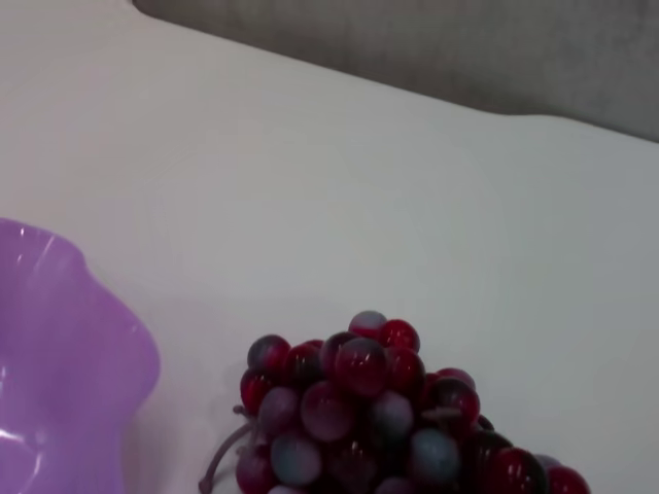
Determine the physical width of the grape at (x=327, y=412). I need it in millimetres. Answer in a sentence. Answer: To grasp the grape at (x=327, y=412), the gripper must open about 20 millimetres.
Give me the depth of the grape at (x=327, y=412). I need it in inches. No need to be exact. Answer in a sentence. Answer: The grape at (x=327, y=412) sits 8 inches from the camera.
